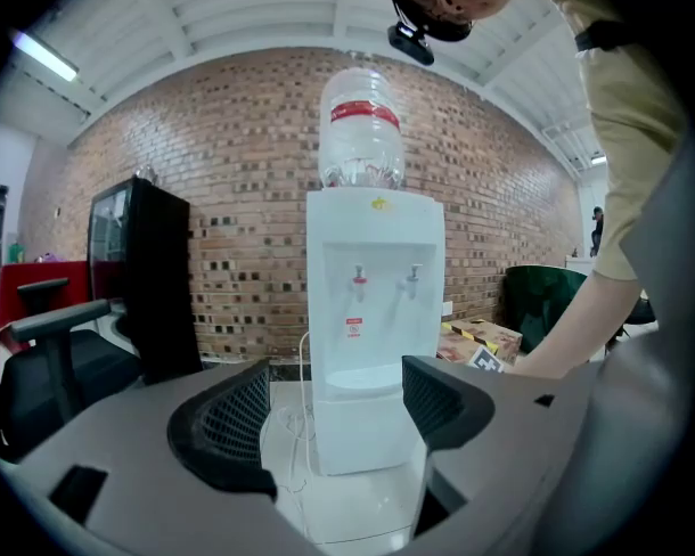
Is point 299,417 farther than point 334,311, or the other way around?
point 299,417

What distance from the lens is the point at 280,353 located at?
0.886m

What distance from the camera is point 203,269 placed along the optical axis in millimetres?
750

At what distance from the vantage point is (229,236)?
0.764m

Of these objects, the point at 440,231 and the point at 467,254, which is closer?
the point at 440,231

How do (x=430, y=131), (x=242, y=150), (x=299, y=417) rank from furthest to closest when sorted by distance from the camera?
1. (x=430, y=131)
2. (x=242, y=150)
3. (x=299, y=417)

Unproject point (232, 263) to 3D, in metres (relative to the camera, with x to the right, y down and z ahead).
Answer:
(-0.592, -0.073, 0.784)

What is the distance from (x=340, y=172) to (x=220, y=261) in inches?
30.56

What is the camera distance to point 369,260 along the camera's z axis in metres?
0.318

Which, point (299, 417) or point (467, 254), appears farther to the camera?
point (467, 254)

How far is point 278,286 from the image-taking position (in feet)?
2.772

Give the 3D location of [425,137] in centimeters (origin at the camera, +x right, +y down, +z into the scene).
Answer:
(53.4, -93.7, 90.4)

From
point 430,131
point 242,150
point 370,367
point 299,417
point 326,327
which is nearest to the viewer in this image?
point 326,327

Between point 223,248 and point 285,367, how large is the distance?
739mm

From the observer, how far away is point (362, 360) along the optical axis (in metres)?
0.361

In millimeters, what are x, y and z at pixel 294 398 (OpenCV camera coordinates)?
(-272, 638, 777)

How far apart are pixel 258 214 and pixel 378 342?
81.7 cm

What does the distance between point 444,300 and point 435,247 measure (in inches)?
34.04

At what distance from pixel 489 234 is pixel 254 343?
1.746 meters

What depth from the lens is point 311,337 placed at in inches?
12.56

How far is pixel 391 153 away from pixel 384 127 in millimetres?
72

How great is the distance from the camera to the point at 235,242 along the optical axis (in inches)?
30.45

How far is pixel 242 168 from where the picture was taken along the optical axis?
72.8 cm
